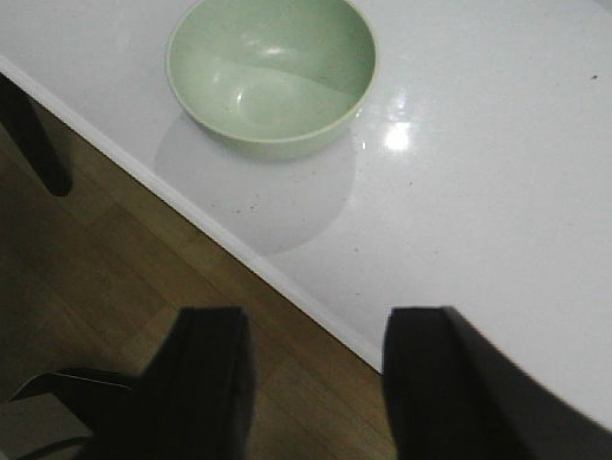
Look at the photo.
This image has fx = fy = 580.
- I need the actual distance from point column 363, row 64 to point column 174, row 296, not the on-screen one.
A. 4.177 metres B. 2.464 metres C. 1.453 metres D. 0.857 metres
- D. 0.857 metres
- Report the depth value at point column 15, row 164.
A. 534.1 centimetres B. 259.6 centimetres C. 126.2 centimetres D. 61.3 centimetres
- C. 126.2 centimetres
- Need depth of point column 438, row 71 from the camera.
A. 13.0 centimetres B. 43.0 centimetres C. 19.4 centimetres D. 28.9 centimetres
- B. 43.0 centimetres
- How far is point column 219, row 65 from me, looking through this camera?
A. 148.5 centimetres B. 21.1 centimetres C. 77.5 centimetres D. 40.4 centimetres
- D. 40.4 centimetres
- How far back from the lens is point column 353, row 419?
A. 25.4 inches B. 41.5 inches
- B. 41.5 inches
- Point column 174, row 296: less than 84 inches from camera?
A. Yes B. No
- A. Yes
